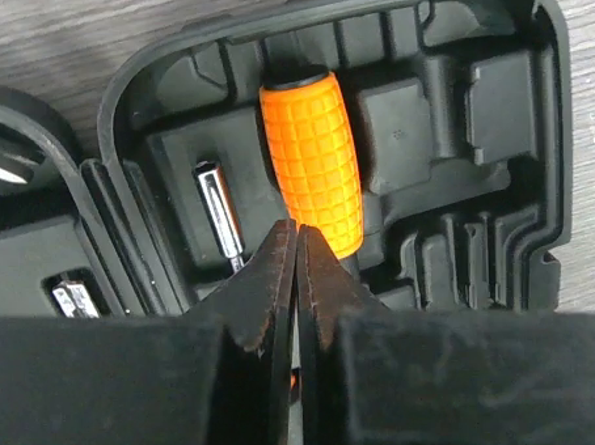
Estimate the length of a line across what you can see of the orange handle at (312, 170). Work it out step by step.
Real size ≈ 2.6 cm
Endpoints: (276, 178), (356, 161)
Size in the image = sqrt((356 - 276)^2 + (178 - 161)^2) = 82 px
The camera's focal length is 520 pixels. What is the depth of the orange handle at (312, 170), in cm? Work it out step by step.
Depth = focal length * real size / size in the image = 520 * 2.6 / 82 = 16.5 cm
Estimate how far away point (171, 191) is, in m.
0.169
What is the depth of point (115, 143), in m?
0.144
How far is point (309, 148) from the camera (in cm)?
15.8
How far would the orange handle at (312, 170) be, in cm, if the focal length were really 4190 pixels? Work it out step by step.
Depth = focal length * real size / size in the image = 4190 * 2.6 / 82 = 132.9 cm
